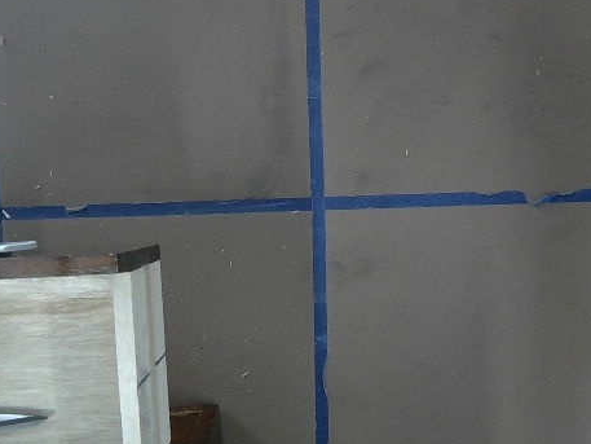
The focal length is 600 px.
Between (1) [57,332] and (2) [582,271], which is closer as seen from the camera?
(1) [57,332]

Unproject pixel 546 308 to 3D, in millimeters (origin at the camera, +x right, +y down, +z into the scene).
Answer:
(188, 65, 450)

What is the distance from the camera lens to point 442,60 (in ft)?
1.417

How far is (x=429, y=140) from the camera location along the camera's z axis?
0.437 m

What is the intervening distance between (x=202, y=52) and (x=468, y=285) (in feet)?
0.845

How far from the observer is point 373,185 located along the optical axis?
441 millimetres

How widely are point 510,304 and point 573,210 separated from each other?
8.3cm

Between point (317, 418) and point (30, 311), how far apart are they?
0.234m

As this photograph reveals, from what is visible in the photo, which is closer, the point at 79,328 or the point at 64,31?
the point at 79,328

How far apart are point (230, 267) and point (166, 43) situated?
0.166 m

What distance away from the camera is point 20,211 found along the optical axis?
17.43 inches

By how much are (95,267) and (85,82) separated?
223 millimetres

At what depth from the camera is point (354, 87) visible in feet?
1.423

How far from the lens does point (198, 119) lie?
1.430 feet

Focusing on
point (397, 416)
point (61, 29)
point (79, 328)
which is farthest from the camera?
point (397, 416)

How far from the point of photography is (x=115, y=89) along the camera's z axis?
43.4 centimetres

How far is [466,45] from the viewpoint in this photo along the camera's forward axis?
0.431 meters

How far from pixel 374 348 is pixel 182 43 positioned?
0.864 feet

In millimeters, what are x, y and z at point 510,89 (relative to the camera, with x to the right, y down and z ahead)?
(152, -94, 434)

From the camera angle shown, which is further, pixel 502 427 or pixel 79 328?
pixel 502 427

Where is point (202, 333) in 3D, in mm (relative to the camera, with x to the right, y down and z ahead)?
(-71, 84, 451)

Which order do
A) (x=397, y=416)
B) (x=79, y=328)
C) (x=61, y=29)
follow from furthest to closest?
1. (x=397, y=416)
2. (x=61, y=29)
3. (x=79, y=328)

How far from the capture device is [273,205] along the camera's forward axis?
442 mm
